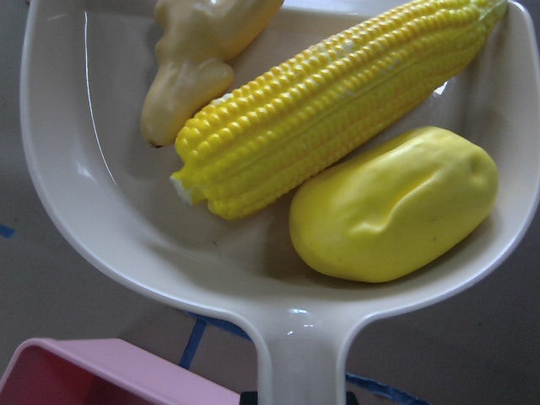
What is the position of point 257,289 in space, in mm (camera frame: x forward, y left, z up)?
(173, 6, -38)

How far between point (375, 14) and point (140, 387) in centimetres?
25.8

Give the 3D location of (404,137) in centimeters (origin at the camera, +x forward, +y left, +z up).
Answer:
(16.5, -5.6, 2.8)

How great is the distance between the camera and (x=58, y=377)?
11.61 inches

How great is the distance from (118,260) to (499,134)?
18.8cm

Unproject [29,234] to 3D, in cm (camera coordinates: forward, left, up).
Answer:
(37.6, 23.2, -2.8)

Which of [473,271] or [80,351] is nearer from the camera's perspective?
[473,271]

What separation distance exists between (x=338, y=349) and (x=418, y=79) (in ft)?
0.391

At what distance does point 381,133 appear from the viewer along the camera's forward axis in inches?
7.37

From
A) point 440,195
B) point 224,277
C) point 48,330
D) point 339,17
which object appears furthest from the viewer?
point 48,330

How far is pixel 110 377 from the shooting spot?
24.6 cm

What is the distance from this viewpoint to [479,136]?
20.2cm

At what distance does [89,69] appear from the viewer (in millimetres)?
201

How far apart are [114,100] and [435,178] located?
15.9 cm

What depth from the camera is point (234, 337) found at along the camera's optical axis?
334 mm

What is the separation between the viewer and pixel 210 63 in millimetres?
197

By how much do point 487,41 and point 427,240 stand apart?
0.397 feet

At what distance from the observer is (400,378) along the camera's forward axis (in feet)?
1.024

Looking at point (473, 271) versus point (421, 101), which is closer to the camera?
point (473, 271)

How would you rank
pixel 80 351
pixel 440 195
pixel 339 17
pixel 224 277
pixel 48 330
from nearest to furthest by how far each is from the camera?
pixel 440 195
pixel 224 277
pixel 339 17
pixel 80 351
pixel 48 330

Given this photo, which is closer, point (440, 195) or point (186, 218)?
point (440, 195)

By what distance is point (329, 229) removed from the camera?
15.3 centimetres

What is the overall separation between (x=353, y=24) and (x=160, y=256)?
0.159 meters
